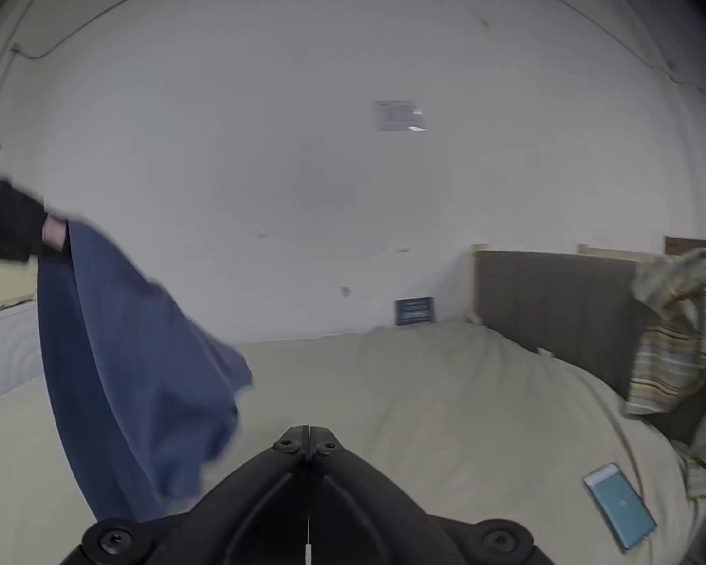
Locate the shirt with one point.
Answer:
(128, 364)

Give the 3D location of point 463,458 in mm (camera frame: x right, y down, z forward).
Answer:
(197, 283, 381)

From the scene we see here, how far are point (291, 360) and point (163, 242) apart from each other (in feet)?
2.815

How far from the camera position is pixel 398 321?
124.2 centimetres

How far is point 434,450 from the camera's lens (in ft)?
1.347

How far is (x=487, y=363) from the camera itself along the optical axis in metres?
0.692

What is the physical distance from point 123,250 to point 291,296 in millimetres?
928

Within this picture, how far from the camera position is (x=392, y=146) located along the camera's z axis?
116.6cm

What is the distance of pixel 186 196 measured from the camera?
3.577 feet

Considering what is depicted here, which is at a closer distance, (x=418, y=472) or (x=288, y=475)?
(x=288, y=475)

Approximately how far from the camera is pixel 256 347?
104.3 cm

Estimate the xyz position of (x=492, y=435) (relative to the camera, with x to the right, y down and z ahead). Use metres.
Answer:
(0.268, 0.268, 0.421)

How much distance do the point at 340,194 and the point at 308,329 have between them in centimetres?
60.9

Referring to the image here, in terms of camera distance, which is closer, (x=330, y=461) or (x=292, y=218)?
(x=330, y=461)

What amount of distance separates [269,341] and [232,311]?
23.4 cm

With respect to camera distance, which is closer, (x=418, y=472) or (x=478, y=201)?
(x=418, y=472)

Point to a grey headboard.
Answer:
[559, 309]

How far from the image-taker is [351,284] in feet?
3.963

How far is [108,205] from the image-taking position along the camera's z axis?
1.037 m
